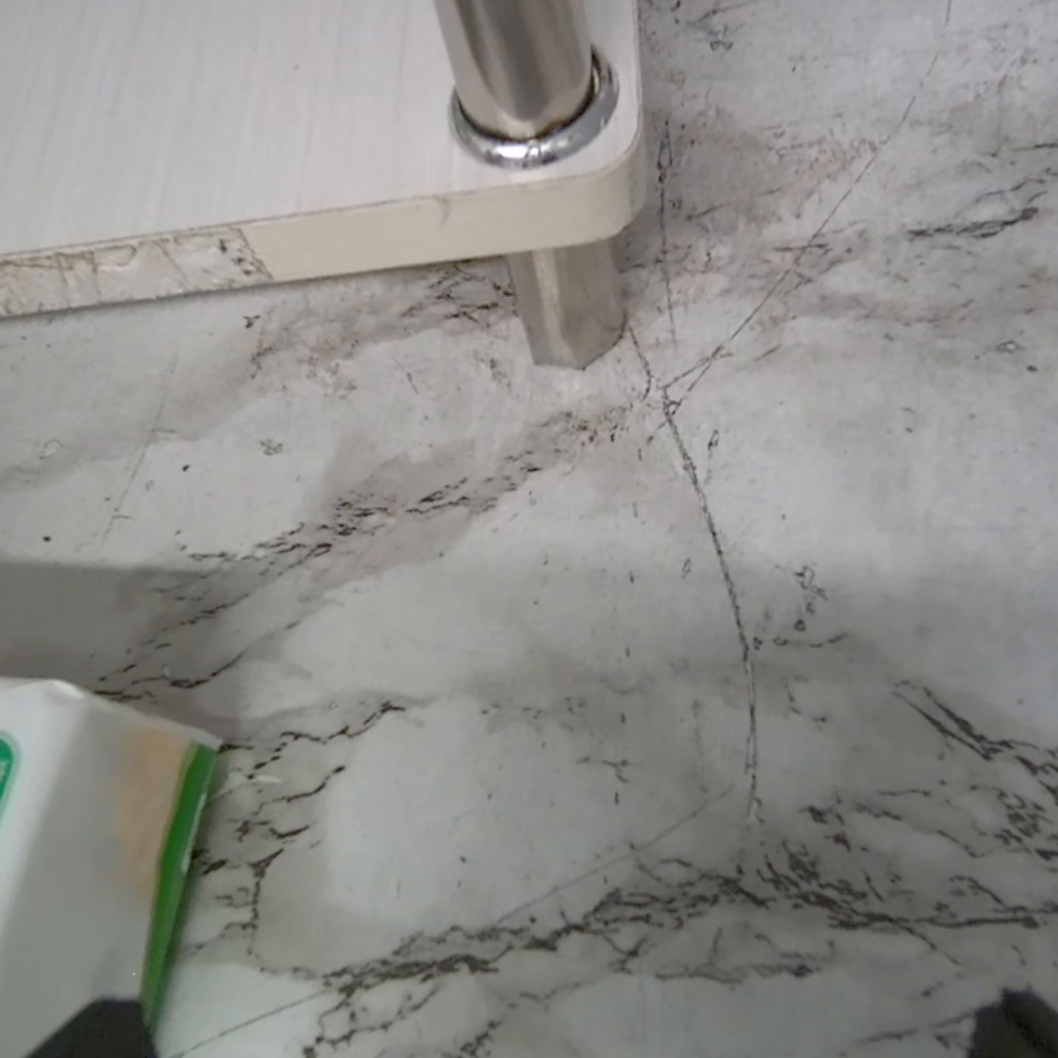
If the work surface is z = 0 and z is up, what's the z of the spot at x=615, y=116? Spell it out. seven centimetres
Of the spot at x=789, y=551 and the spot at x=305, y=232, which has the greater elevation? the spot at x=305, y=232
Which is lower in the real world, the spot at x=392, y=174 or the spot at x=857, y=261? the spot at x=857, y=261
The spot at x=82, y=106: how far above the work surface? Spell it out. seven centimetres
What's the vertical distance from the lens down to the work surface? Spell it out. eighteen centimetres
